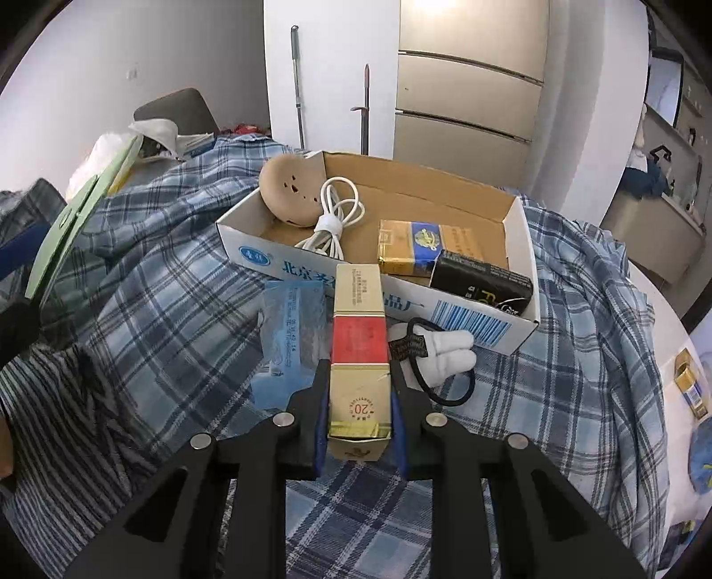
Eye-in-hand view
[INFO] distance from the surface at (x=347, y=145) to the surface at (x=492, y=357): 164.7cm
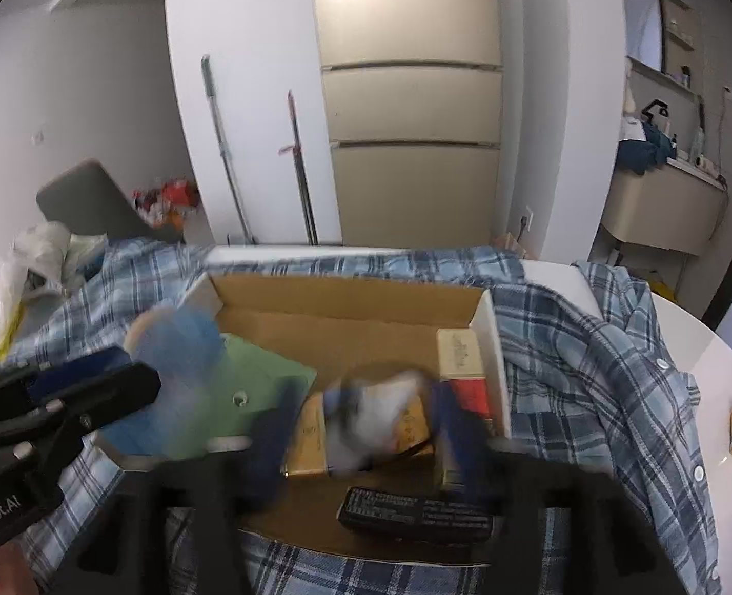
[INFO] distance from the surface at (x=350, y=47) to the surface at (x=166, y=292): 80.7cm
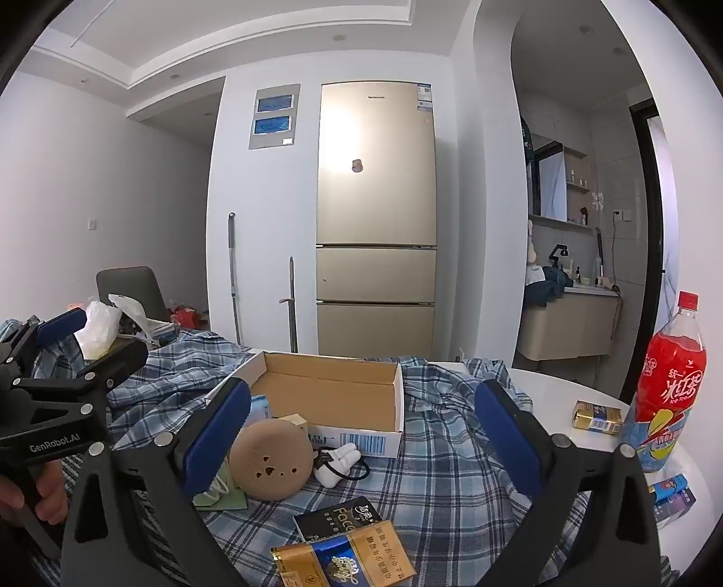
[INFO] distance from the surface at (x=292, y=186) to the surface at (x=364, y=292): 92.2cm
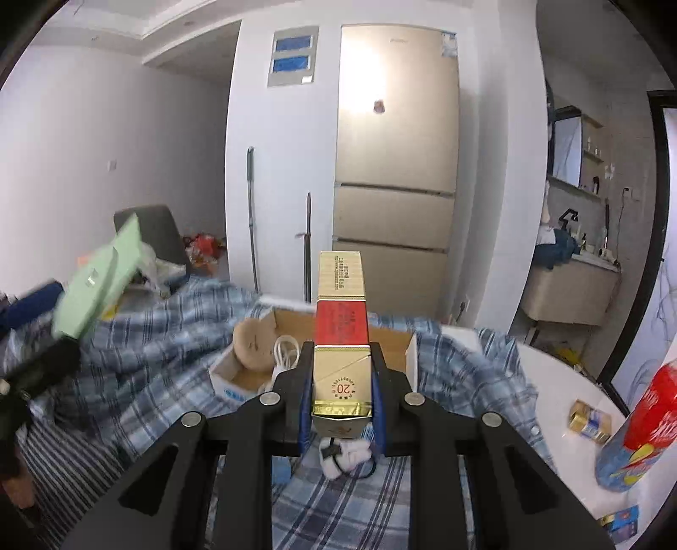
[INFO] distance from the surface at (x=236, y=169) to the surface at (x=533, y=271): 199.5cm
